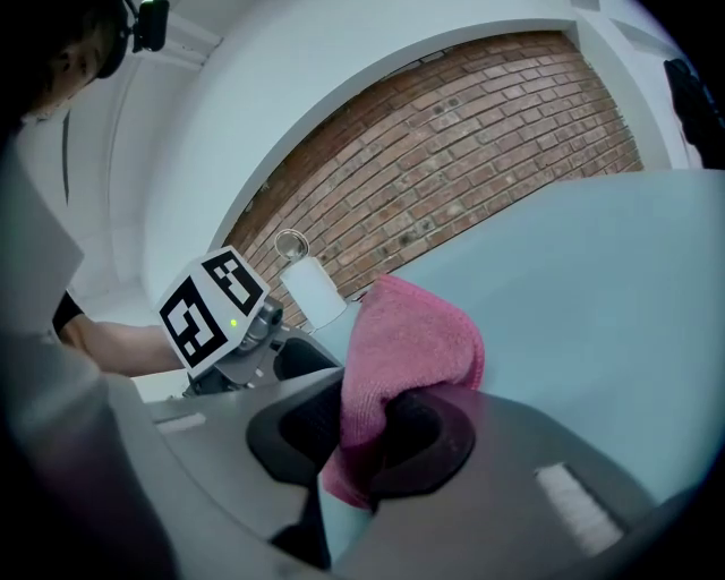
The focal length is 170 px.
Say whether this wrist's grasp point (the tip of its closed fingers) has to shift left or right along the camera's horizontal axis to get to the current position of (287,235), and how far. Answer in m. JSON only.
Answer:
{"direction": "left", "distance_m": 0.266}

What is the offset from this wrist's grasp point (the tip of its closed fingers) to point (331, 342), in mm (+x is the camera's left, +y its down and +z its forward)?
(68, 74, 255)

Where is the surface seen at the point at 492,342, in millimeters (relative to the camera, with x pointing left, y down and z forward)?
(-110, 50, 125)

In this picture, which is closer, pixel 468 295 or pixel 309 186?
pixel 468 295

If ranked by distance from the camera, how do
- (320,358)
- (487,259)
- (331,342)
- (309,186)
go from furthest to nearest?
(309,186)
(331,342)
(487,259)
(320,358)

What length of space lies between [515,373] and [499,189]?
0.648m

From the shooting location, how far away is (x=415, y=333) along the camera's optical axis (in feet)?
0.300

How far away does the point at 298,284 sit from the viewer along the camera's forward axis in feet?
1.681

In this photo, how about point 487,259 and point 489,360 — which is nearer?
point 489,360

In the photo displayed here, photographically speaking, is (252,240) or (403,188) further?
(252,240)

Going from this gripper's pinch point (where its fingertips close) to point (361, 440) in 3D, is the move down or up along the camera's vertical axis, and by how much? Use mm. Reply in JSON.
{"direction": "down", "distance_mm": 33}

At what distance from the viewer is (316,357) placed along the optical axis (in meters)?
0.193

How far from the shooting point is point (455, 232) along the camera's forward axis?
553 millimetres

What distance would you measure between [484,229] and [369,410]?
531mm

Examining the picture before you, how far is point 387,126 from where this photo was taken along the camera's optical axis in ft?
1.599

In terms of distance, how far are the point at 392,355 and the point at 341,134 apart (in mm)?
776

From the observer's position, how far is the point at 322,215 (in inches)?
26.34

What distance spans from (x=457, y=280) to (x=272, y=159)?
769mm

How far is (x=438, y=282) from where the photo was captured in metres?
0.311

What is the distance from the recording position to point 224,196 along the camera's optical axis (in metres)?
0.612

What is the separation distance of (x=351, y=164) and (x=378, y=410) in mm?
721

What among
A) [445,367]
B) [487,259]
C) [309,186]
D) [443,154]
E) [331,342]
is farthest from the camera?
[309,186]

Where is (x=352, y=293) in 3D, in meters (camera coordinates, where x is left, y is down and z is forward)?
(0.054, 0.039, 0.740)

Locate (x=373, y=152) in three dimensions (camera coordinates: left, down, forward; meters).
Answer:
(-0.029, -0.486, 0.536)

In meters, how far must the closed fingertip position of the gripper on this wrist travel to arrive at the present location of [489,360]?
0.106

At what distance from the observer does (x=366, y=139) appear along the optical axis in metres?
0.524

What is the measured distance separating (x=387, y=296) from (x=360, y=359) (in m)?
0.042
